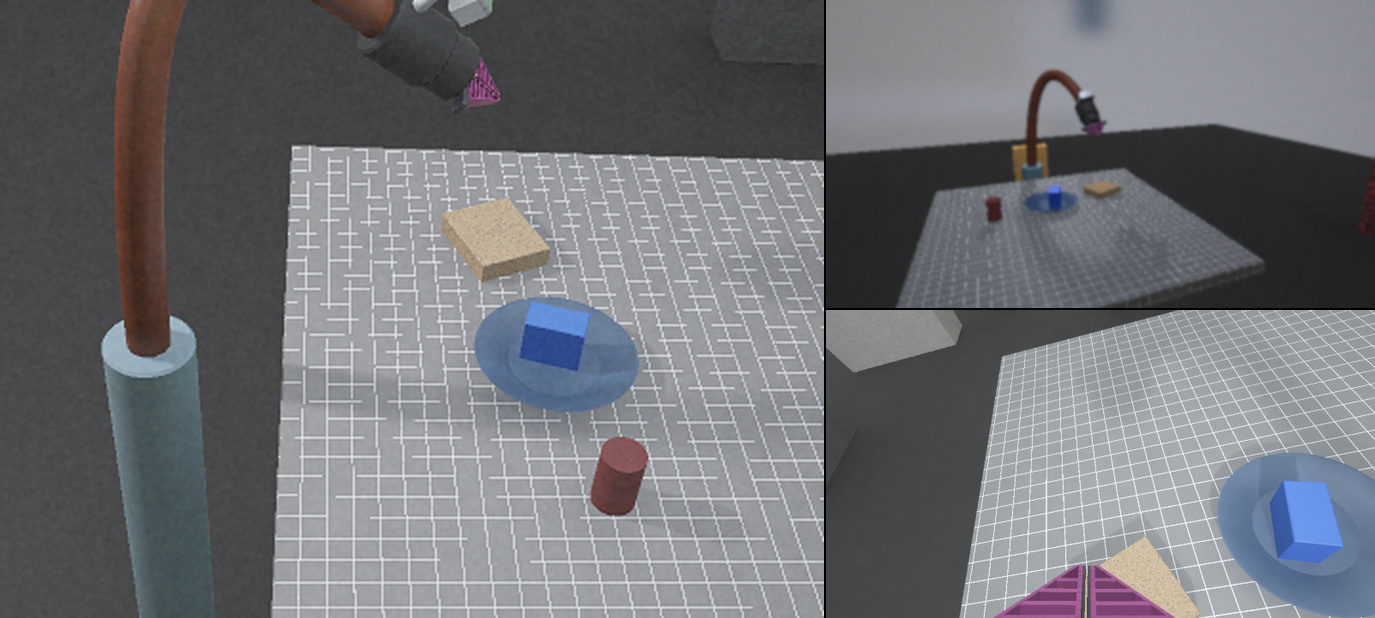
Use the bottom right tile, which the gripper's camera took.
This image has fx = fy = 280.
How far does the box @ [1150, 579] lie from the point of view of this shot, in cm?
27
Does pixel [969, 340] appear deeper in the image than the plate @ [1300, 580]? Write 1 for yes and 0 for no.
1
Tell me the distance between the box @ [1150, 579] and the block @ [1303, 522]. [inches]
6
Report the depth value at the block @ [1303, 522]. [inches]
10
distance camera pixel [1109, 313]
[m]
1.97
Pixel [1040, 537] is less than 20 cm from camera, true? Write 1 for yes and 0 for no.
0
